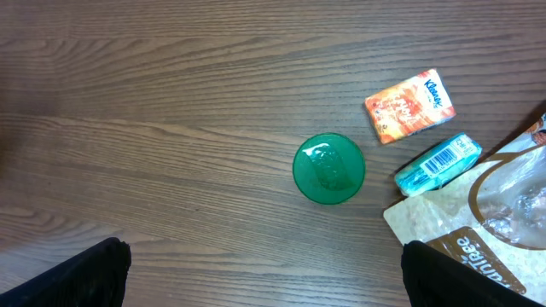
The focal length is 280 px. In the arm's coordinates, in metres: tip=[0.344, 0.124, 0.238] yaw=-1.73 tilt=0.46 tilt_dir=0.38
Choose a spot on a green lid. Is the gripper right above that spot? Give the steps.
Green lid: at (328, 167)
Where the gripper would land: (315, 184)
Offset right in the picture ≈ 0.012 m
Offset up in the picture ≈ 0.016 m
Picture right, in the arm's axes = (cos(yaw), sin(yaw)) = (cos(-1.73), sin(-1.73)) = (-0.159, -0.987)
Picture up, in the arm's axes = (-sin(yaw), cos(yaw)) = (0.987, -0.159)
Move = offset right · picture right + offset up · picture up = 0.012 · (-0.159, -0.987) + 0.016 · (0.987, -0.159) = (0.014, -0.014) m
New position = tip + move = (0.344, 0.124) + (0.014, -0.014) = (0.358, 0.110) m
Distance to move = √(0.014² + (-0.014)²) = 0.01980 m
Lined up (within 0.02 m)? 0.01980 < 0.02, so yes
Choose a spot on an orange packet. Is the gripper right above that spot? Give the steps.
Orange packet: at (410, 107)
Where the gripper would land: (315, 184)
Offset right in the picture ≈ 0.090 m
Offset up in the picture ≈ 0.075 m
Picture right, in the arm's axes = (cos(yaw), sin(yaw)) = (cos(-1.73), sin(-1.73)) = (-0.159, -0.987)
Picture up, in the arm's axes = (-sin(yaw), cos(yaw)) = (0.987, -0.159)
Move = offset right · picture right + offset up · picture up = 0.090 · (-0.159, -0.987) + 0.075 · (0.987, -0.159) = (0.060, -0.101) m
New position = tip + move = (0.344, 0.124) + (0.060, -0.101) = (0.404, 0.023) m
Distance to move = √(0.060² + (-0.101)²) = 0.117 m
Lined up (within 0.02 m)? 0.117 ≥ 0.02, so no
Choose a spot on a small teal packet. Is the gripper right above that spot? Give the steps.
Small teal packet: at (448, 160)
Where the gripper would land: (315, 184)
Offset right in the picture ≈ 0.118 m
Offset up in the picture ≈ 0.023 m
Picture right, in the arm's axes = (cos(yaw), sin(yaw)) = (cos(-1.73), sin(-1.73)) = (-0.159, -0.987)
Picture up, in the arm's axes = (-sin(yaw), cos(yaw)) = (0.987, -0.159)
Move = offset right · picture right + offset up · picture up = 0.118 · (-0.159, -0.987) + 0.023 · (0.987, -0.159) = (0.004, -0.120) m
New position = tip + move = (0.344, 0.124) + (0.004, -0.120) = (0.348, 0.004) m
Distance to move = √(0.004² + (-0.120)²) = 0.120 m
Lined up (within 0.02 m)? 0.120 ≥ 0.02, so no
